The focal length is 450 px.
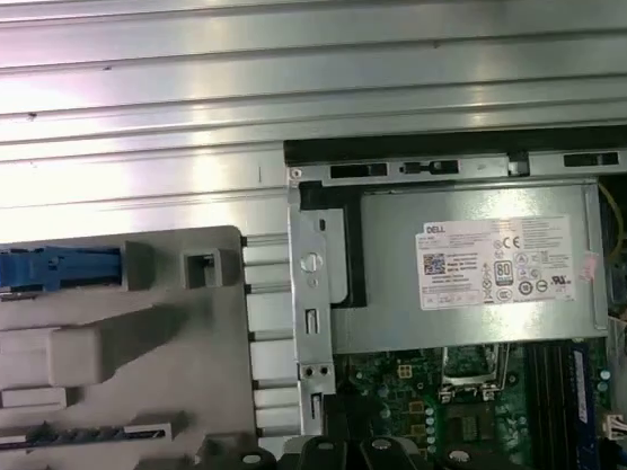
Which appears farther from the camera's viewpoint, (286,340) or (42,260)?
(286,340)

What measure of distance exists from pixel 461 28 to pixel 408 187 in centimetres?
24.8

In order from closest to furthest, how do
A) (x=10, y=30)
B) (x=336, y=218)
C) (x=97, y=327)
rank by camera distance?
(x=336, y=218) < (x=97, y=327) < (x=10, y=30)

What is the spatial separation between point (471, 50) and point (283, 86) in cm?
16.7

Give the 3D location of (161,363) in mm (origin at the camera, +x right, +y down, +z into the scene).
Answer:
(-123, 105, 361)

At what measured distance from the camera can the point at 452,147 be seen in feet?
0.687

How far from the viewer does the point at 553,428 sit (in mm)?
347

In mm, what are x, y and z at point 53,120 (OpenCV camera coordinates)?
(-222, -98, 382)

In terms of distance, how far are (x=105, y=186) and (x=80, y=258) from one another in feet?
0.398

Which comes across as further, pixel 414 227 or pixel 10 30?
pixel 10 30

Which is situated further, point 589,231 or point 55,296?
point 55,296

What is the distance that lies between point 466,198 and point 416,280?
4.7 centimetres

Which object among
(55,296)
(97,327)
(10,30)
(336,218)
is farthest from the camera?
(10,30)

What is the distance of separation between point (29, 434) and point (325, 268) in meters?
0.296

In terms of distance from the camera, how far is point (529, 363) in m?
0.353

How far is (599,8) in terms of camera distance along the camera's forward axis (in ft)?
1.291

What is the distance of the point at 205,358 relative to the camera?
1.191 ft

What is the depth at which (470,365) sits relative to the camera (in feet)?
1.158

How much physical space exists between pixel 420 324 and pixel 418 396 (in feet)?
0.534

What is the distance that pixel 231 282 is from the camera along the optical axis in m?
0.359

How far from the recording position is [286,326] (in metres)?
0.372

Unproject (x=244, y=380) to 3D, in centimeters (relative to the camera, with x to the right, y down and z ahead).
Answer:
(-5.6, 11.9, 36.2)

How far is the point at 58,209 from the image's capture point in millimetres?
377
